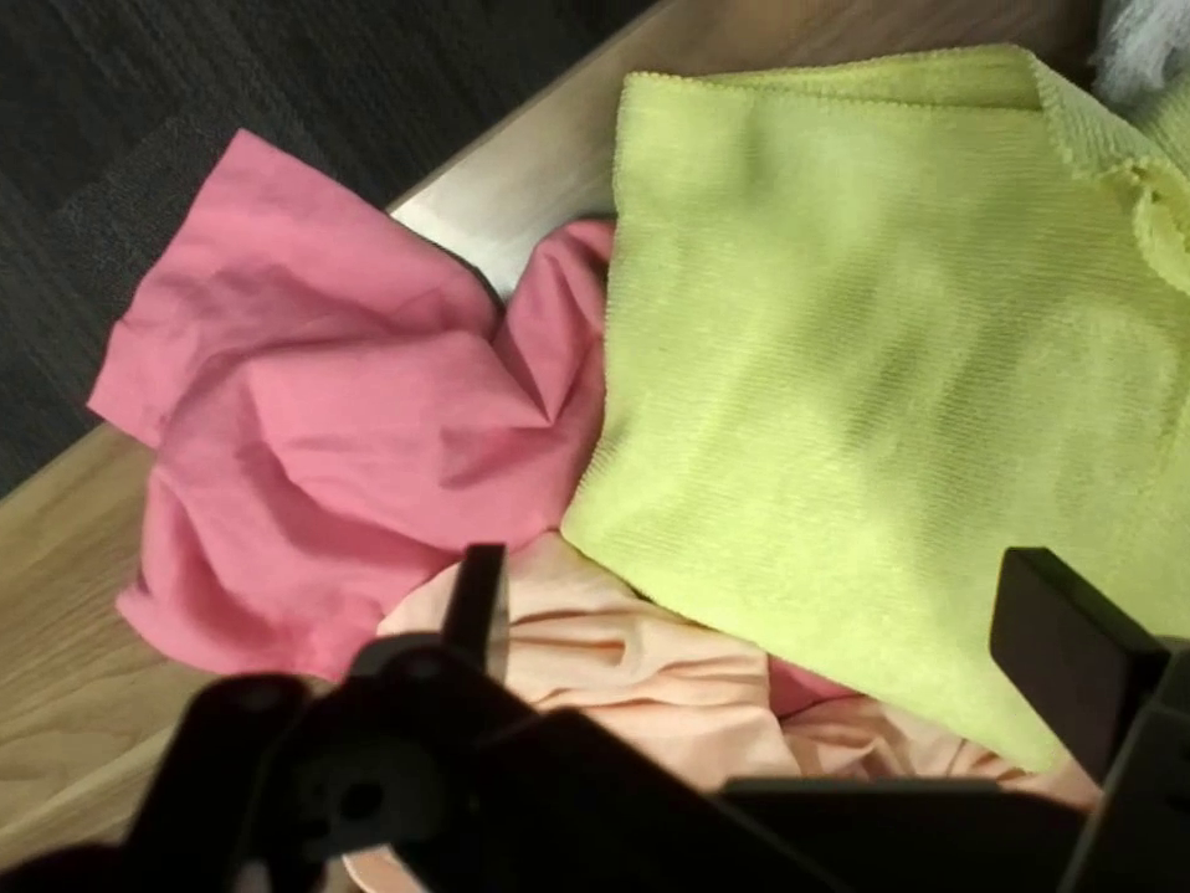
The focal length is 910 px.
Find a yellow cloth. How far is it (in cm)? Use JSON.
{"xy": [990, 317], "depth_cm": 23.8}
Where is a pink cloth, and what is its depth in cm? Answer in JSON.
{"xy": [365, 416], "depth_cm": 26.0}
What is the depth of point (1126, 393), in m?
0.23
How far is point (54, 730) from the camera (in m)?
0.37
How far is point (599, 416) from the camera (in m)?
0.28
